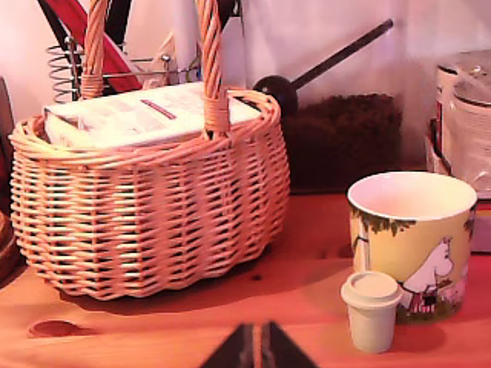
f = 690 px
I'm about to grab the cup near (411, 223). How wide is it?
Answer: It measures about 7.1 cm.
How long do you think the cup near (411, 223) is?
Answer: About 10.3 cm.
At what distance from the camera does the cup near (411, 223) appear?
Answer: 40.7 cm.
